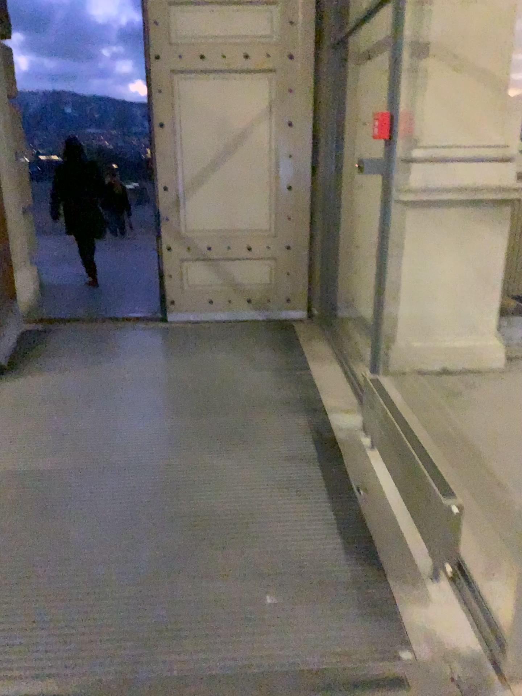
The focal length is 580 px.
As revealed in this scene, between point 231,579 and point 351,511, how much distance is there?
2.15 feet

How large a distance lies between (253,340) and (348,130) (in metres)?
1.82

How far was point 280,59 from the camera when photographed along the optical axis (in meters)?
4.85

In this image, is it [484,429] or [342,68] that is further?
[342,68]

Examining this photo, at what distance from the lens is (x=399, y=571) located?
7.22ft

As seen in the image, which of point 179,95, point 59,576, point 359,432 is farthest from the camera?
point 179,95

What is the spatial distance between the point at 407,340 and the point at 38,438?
2.59 m

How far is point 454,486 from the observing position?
106 inches

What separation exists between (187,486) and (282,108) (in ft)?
11.5

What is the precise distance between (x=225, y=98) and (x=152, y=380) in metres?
2.59

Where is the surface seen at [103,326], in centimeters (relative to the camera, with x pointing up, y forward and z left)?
(12, 497, 135)

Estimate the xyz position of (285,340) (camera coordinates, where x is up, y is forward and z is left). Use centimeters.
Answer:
(0, 464, -21)

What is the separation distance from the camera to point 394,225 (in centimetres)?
395

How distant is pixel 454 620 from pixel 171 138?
14.0 ft

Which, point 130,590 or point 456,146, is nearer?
point 130,590

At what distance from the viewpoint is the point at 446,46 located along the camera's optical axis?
3.71 m

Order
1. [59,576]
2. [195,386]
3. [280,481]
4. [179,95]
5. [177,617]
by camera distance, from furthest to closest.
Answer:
[179,95] → [195,386] → [280,481] → [59,576] → [177,617]

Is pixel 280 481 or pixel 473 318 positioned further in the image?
pixel 473 318

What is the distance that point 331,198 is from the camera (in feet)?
16.2

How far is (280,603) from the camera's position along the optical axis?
205cm

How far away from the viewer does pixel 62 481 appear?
2.78 m

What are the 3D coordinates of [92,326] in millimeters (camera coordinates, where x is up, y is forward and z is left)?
(121, 4961, 1437)

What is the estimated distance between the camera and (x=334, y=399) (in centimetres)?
359
